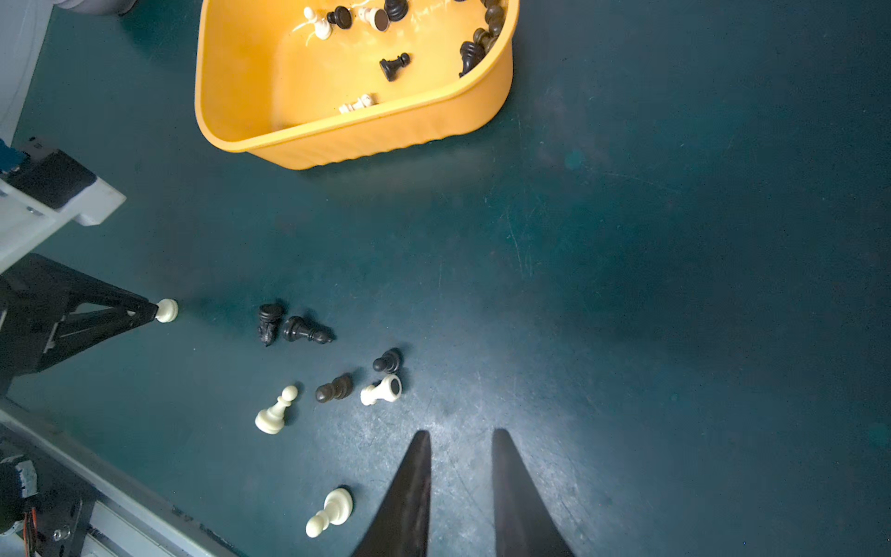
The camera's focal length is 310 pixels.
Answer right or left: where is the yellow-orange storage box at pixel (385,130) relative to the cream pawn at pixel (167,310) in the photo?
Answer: right
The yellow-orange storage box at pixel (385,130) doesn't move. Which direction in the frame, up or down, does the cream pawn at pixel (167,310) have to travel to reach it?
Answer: up
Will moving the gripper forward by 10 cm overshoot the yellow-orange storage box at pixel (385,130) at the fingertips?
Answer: no
